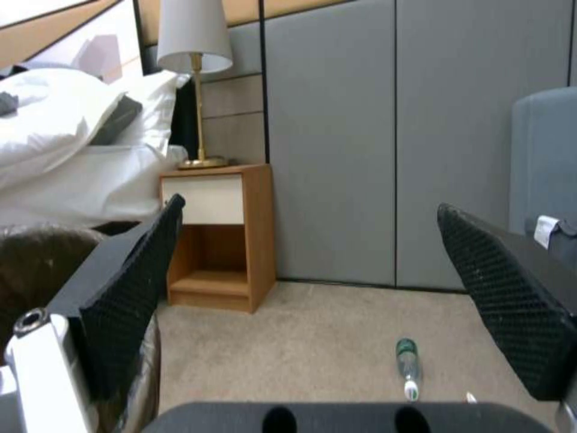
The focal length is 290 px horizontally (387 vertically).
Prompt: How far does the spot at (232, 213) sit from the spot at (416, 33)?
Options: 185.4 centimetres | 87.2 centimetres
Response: 87.2 centimetres

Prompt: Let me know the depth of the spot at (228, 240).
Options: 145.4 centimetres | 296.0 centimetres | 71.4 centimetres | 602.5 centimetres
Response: 145.4 centimetres

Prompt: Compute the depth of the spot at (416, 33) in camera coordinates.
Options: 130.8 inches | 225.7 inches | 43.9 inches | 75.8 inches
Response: 43.9 inches

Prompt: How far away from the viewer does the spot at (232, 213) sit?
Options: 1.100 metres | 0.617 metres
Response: 1.100 metres

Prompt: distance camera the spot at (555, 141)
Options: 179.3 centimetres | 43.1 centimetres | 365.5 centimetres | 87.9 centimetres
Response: 87.9 centimetres

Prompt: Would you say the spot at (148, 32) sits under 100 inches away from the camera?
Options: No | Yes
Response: Yes

